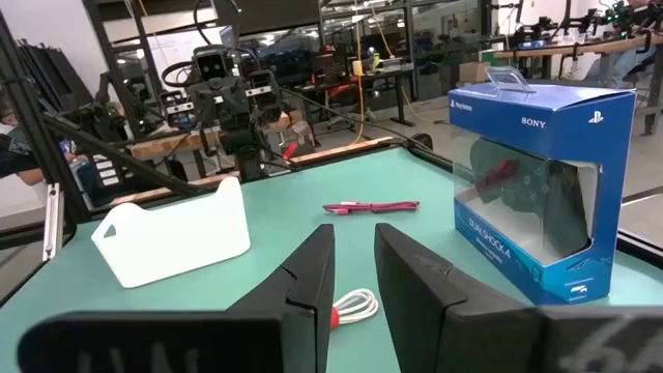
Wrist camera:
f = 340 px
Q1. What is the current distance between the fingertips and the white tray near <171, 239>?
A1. Around 39.2 centimeters to the white tray near <171, 239>.

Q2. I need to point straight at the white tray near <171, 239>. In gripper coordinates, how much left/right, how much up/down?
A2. The gripper should go 21.4 centimeters to the left and 16.5 centimeters down.

